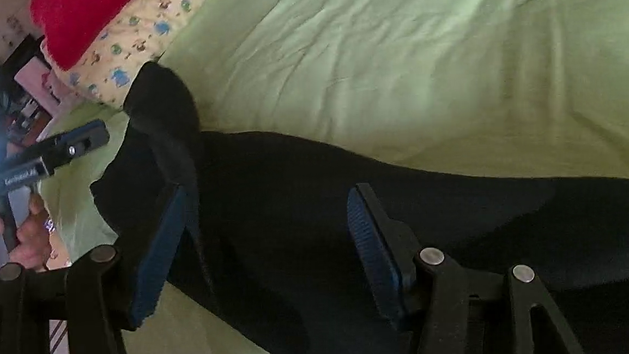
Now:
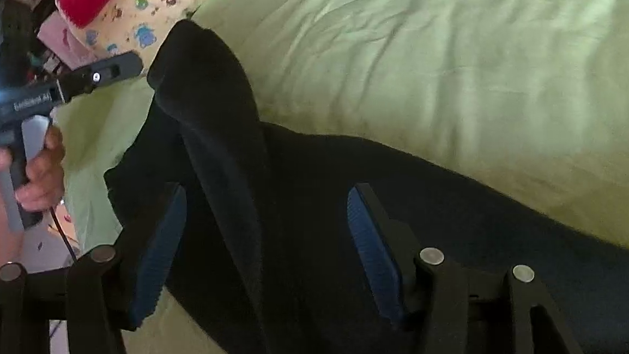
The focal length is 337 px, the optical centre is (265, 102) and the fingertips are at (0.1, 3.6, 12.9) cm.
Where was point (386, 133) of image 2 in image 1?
[287, 128]
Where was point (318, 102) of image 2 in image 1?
[245, 116]
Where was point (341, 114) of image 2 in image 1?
[260, 121]
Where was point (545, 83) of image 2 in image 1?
[399, 81]
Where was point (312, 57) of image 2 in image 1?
[243, 85]
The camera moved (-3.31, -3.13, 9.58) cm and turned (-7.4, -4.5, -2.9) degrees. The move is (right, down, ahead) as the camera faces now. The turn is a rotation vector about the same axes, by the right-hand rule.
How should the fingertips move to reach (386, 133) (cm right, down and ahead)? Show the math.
In image 1: (287, 128)
Lens distortion: too large to triangulate
Depth by eye ≈ 20.1 cm
Right of the camera ≈ 7.6 cm
Down from the camera ≈ 2.0 cm
Offset = (right, down, depth) - fingertips = (7.6, 2.0, 20.1) - (0.1, 3.6, 12.9) = (7.5, -1.6, 7.2) cm
Between the fingers? no
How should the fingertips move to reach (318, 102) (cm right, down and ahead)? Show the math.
In image 1: (245, 116)
Lens distortion: small
Corrected for the turn = (245, 116) rotated by (7.4, 4.5, 2.9) degrees = (272, 72)
Disparity in x = 272 - 318 = -46 px
Pixels from centre = 272 - 265 = 7 px
Depth = (focal length · move right - pixels from centre · move ahead) / disparity = (337 · (-3.31) - 7 · 9.58) / (-46) = (-1115.47 - 67.06) / (-46) = -1182.53 / (-46) = 25.7 cm
Right of the camera = (x - centre x) · depth / focal length = (318 - 265) · 25.7 / 337 = 4.0 cm
Down from the camera = (y - centre y) · depth / focal length = (102 - 102) · 25.7 / 337 = 0.0 cm
Offset = (right, down, depth) - fingertips = (4.0, 0.0, 25.7) - (0.1, 3.6, 12.9) = (3.9, -3.6, 12.8) cm
Between the fingers? no
